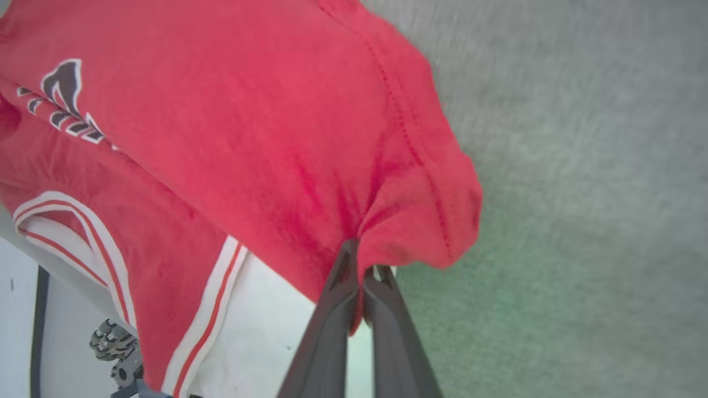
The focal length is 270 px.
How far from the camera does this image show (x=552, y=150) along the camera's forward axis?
4.45 inches

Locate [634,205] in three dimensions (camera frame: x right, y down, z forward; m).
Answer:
(0.113, 0.003, 0.106)

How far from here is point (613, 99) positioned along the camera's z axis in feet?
0.35

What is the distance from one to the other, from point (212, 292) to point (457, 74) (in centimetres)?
16.4

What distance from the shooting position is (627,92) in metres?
0.10

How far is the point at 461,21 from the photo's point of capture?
121 mm

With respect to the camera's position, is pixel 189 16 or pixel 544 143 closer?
pixel 544 143

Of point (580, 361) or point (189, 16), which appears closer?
point (580, 361)

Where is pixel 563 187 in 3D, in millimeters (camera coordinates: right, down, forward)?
(88, -5, 113)

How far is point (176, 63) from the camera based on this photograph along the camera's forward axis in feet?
0.47

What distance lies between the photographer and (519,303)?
0.12 metres

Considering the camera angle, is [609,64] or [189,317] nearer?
[609,64]

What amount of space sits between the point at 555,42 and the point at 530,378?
149mm

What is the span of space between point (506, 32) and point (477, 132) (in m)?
0.04

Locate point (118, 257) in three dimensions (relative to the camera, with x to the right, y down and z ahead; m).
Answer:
(-0.144, 0.036, 0.164)

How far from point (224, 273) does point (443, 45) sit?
0.16 meters

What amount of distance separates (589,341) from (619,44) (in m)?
0.12

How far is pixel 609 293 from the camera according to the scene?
11.1cm

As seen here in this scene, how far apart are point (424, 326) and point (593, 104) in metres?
0.12

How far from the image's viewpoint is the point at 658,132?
10.2 cm

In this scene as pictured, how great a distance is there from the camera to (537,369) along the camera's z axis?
0.401ft
